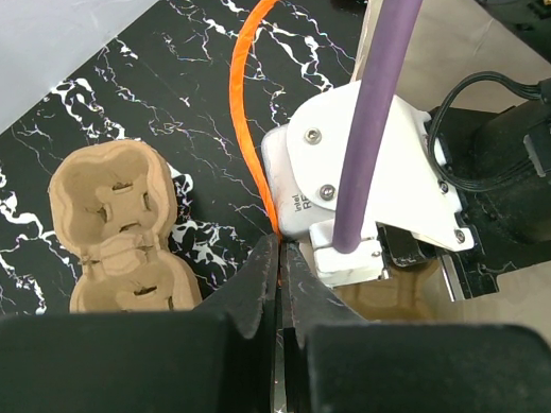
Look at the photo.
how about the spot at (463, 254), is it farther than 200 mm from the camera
No.
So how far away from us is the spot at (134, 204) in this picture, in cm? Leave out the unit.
41.8
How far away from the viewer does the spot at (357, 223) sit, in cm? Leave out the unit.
10.5
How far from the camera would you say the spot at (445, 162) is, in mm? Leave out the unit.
166
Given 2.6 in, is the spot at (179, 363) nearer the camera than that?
Yes.
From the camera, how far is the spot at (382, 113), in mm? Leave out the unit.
83
